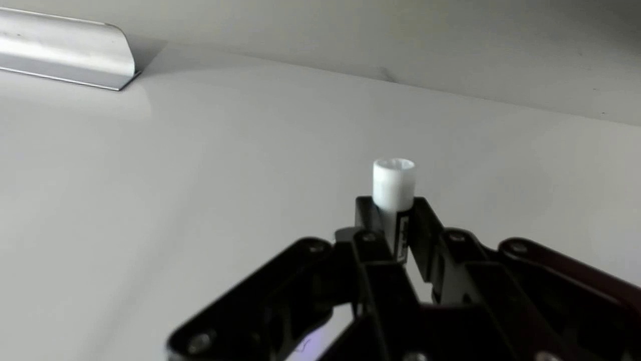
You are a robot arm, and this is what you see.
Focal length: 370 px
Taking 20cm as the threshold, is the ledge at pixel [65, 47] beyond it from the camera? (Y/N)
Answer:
Y.
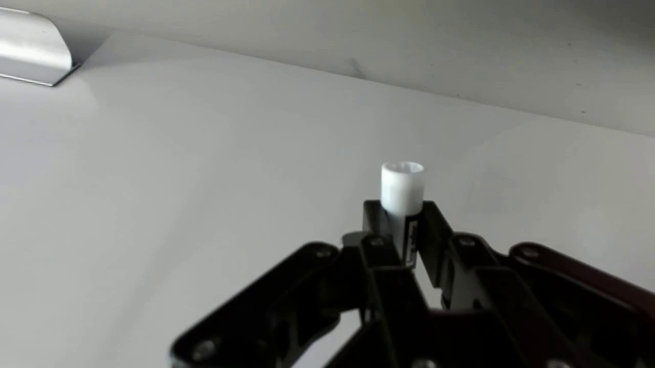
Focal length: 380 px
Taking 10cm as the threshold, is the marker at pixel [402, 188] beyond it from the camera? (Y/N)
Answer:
Y.
